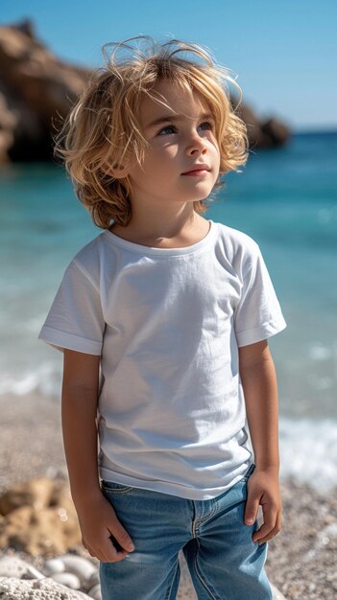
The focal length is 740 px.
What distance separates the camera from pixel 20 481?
3414mm

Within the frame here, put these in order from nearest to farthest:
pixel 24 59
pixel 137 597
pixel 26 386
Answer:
pixel 137 597, pixel 26 386, pixel 24 59

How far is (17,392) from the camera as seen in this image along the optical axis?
15.2ft

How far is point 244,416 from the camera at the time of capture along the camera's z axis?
171cm

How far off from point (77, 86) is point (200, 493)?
26623 millimetres

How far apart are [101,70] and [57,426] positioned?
8.80 feet

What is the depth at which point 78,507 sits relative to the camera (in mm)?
1623

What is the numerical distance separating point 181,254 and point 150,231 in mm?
103

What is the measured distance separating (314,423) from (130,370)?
2.70m

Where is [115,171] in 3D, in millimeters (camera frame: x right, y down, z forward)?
(-121, -296, 1696)

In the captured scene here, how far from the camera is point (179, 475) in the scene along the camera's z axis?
157 cm

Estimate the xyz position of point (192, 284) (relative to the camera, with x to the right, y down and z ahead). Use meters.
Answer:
(0.05, -0.03, 1.61)

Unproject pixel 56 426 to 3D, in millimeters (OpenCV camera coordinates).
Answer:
(-612, 694, 4039)

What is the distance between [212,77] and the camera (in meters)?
1.67

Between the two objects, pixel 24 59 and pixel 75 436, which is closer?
pixel 75 436

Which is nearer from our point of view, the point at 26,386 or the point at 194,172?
the point at 194,172

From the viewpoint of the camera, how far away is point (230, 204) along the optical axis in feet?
54.6

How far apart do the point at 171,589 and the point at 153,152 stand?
3.20 feet

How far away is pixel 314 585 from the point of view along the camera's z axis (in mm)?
2420

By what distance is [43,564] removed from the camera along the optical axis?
2.64 m

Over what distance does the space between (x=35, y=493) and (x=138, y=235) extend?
1750mm

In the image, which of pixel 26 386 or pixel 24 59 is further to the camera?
pixel 24 59

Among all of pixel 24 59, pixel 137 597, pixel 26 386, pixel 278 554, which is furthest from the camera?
pixel 24 59
